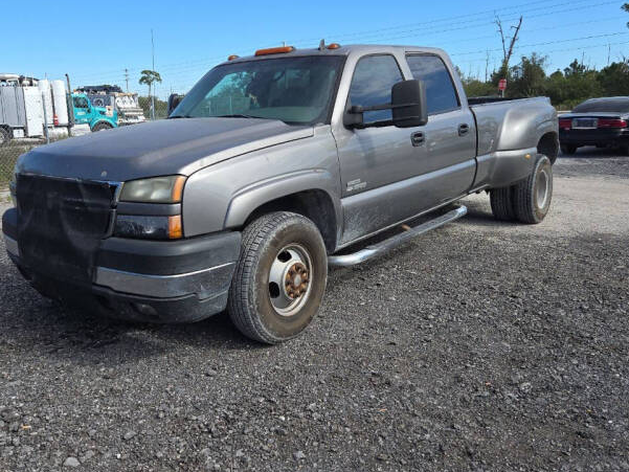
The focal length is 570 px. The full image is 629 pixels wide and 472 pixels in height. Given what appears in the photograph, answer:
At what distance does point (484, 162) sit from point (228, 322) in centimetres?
316

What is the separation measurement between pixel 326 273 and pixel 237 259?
82cm

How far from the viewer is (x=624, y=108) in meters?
14.4

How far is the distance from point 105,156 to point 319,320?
181 centimetres

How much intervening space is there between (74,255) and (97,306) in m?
0.31

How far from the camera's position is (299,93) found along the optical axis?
4028 mm

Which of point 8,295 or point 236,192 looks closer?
point 236,192

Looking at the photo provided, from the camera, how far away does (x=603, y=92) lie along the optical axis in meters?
54.2

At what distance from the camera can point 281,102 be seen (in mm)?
4051

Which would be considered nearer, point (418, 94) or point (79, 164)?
point (79, 164)

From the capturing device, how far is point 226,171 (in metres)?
3.08

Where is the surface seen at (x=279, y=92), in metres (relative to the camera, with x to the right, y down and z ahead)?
(-0.25, -1.05, 4.11)

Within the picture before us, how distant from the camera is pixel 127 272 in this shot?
2923 mm

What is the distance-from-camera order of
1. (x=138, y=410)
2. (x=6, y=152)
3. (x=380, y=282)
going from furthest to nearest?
(x=6, y=152), (x=380, y=282), (x=138, y=410)

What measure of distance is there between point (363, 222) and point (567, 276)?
1.93 m

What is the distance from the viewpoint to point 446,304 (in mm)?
4276

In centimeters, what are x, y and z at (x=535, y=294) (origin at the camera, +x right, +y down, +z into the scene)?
(168, 44, 445)

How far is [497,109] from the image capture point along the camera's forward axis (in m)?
5.89

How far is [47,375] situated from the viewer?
10.4 feet

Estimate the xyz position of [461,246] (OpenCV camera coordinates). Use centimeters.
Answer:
(147, 10, 581)

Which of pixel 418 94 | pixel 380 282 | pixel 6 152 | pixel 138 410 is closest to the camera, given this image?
pixel 138 410

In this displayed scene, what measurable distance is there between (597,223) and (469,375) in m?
4.48
